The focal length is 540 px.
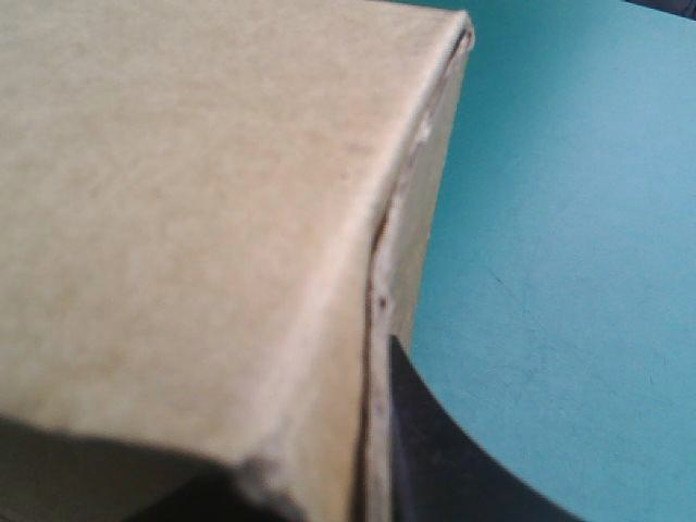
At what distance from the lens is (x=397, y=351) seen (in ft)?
0.36

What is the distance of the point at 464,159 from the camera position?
32.8 cm

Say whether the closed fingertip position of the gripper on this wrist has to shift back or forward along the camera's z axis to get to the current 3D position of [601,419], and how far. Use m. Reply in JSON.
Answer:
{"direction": "forward", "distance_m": 0.108}

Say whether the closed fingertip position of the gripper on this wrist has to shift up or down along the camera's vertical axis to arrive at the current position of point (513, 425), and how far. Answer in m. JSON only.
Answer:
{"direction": "down", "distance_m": 0.048}

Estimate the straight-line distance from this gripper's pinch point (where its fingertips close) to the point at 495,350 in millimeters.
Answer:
145

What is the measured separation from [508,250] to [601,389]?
8.0 centimetres

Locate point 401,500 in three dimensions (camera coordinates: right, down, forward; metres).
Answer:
(0.006, 0.031, 0.063)

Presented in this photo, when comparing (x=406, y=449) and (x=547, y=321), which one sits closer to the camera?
(x=406, y=449)

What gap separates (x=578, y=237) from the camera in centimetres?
29.1

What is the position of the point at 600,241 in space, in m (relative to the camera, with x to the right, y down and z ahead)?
(0.136, 0.003, 0.289)

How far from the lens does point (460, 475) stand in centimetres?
7.0

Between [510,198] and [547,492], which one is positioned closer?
[547,492]

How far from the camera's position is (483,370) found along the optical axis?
0.798ft

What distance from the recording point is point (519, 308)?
0.863 feet

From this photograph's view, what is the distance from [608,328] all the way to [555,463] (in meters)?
0.07

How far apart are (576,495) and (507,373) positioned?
53 mm

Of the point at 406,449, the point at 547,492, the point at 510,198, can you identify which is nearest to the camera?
the point at 406,449

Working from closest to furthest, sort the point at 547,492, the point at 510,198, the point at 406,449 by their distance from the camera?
the point at 406,449, the point at 547,492, the point at 510,198

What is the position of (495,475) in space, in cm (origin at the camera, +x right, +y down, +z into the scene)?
(1.9, 3.1, 7.0)

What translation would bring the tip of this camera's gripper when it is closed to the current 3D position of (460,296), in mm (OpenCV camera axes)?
(55, -2, 145)

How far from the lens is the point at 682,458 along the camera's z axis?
22.1 centimetres

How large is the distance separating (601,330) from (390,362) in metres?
0.19

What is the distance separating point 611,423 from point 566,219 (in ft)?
0.37

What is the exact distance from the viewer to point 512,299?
26.6 centimetres

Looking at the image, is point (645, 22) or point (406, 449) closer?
point (406, 449)

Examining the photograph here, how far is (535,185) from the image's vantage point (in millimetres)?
315

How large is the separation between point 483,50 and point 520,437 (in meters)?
0.28
